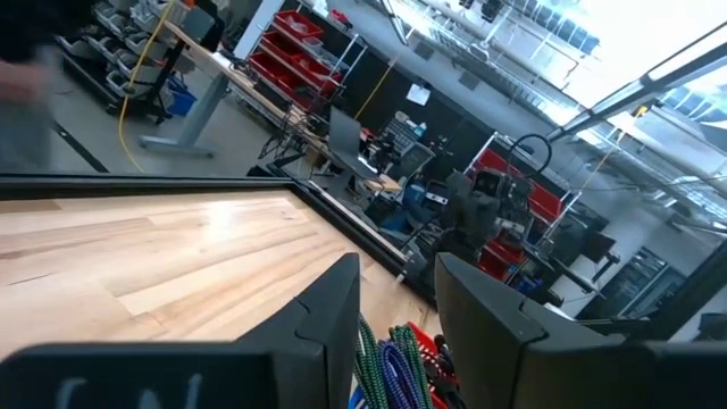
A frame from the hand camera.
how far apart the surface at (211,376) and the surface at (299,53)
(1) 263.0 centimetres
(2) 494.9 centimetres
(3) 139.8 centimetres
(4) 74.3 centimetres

2

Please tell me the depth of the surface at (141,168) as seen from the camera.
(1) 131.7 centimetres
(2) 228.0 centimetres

2

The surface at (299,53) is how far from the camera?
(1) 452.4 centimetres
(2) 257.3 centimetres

1

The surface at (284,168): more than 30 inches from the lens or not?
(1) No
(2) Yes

2

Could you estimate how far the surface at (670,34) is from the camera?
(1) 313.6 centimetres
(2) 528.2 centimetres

1

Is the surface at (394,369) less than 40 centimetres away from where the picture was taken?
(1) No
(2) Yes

2

